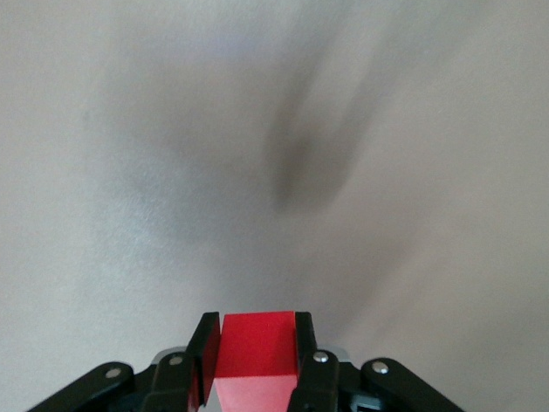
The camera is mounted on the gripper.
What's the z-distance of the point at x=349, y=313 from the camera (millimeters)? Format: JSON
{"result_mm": 290}

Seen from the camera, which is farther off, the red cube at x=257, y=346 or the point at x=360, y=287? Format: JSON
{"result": "point at x=360, y=287"}

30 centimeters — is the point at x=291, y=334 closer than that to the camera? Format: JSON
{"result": true}

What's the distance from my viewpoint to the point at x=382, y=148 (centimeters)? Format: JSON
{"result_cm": 21.6}

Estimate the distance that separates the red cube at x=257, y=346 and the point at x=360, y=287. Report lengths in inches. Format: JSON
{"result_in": 6.0}

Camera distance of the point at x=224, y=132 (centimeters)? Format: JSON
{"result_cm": 20.1}

